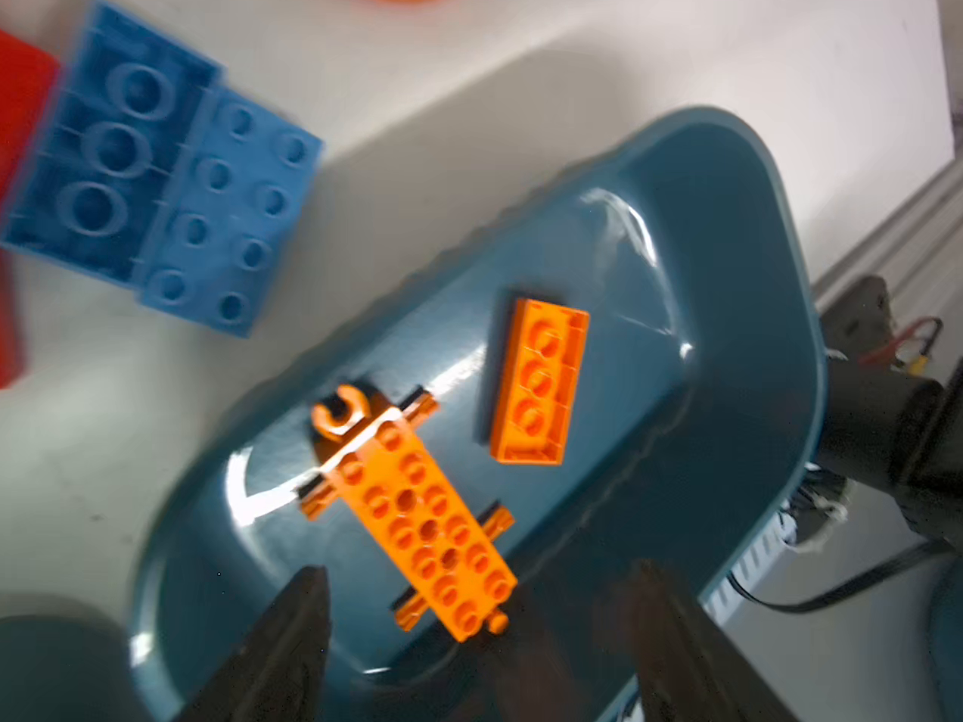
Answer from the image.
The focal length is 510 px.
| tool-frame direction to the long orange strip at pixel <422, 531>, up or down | down |
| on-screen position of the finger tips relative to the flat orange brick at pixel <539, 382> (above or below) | below |
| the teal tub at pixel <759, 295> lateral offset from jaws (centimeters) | right 12.3 |
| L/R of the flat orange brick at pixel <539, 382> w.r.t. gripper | right |
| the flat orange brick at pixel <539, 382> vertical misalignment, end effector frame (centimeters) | down 3.9 |
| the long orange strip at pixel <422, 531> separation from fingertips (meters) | 0.109 |
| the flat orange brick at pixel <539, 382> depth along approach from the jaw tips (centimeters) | 12.1 |
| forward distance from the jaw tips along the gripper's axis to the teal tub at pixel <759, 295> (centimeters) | 14.0 |
